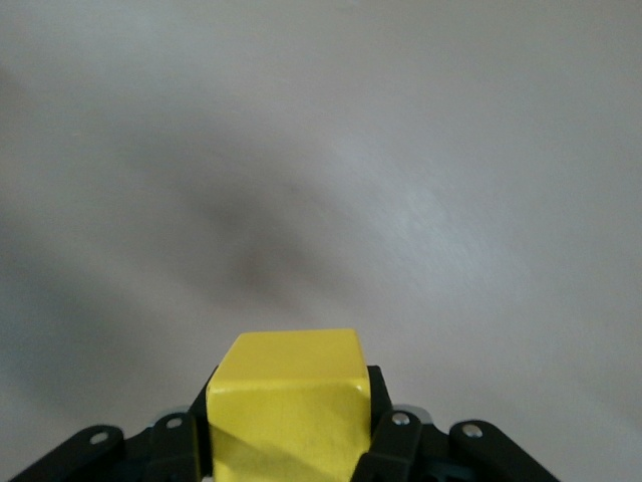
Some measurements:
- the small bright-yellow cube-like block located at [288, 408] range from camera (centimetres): 12
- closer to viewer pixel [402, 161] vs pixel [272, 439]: pixel [272, 439]
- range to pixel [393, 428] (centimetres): 11
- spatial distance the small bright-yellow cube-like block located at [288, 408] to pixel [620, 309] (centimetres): 30
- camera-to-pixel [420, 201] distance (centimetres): 29
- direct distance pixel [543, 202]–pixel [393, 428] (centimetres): 24
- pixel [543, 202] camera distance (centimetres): 29
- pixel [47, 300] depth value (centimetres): 31
